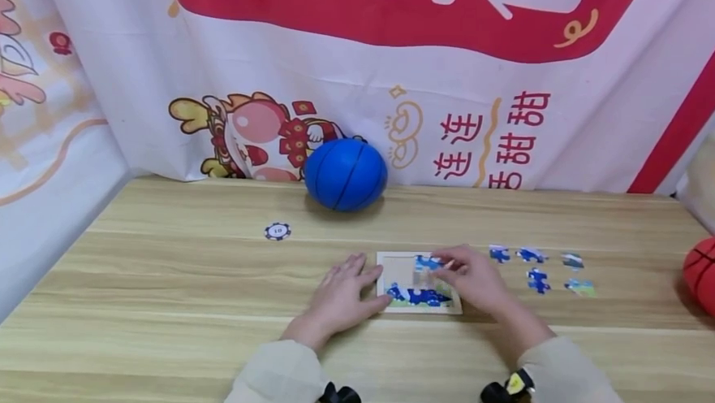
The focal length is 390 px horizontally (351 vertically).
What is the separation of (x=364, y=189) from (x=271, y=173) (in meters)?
0.212

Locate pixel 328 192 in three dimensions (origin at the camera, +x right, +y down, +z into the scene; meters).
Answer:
(-0.043, -0.015, 0.594)

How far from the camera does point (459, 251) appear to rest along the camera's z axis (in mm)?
500

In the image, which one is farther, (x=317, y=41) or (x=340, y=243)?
(x=340, y=243)

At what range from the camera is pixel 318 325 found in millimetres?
439

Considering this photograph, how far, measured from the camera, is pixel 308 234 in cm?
62.1

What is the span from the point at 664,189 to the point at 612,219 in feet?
0.551

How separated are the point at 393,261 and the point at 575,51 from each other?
437 millimetres

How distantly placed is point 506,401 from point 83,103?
2.393ft

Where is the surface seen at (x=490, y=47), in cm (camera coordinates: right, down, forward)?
(19.6, -25.2, 55.1)

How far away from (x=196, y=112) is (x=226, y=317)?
1.253ft

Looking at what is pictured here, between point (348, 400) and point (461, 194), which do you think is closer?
point (348, 400)

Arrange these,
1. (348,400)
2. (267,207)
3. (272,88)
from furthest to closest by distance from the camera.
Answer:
(267,207), (272,88), (348,400)

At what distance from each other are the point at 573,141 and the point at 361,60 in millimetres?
397

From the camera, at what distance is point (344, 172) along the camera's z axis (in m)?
0.583

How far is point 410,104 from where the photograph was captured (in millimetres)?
624

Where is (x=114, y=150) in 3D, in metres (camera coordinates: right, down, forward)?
(-0.421, -0.099, 0.697)

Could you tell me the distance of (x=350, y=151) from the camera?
591mm

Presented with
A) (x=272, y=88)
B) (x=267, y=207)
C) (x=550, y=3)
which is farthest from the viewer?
(x=267, y=207)

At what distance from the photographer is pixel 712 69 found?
1.795 feet

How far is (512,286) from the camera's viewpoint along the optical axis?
547 mm

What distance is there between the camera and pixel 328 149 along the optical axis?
59.9cm

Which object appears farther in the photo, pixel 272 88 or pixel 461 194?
pixel 461 194
